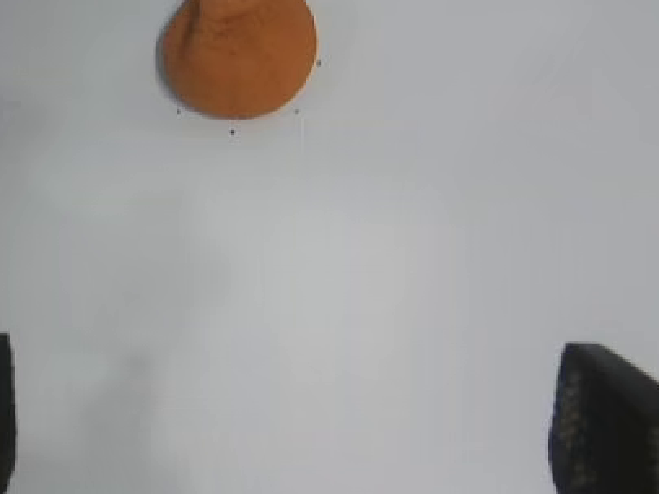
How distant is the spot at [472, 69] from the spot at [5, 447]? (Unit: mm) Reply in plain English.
Straight-line distance, the spot at [5, 447] to the spot at [472, 69]: 391 mm.

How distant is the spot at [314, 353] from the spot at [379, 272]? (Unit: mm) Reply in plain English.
Straight-line distance, the spot at [379, 272] to the spot at [314, 353]: 52 mm.

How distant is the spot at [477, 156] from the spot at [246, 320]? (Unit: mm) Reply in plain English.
Straight-line distance, the spot at [246, 320] to the spot at [477, 156]: 149 mm.

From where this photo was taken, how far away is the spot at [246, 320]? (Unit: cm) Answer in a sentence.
The spot at [246, 320] lies at roughly 39.4 cm from the camera.

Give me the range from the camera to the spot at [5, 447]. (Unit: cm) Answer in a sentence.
Seen from the camera, the spot at [5, 447] lies at a depth of 11.8 cm.

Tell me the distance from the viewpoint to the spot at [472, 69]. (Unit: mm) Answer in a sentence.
The spot at [472, 69] sits 465 mm from the camera.

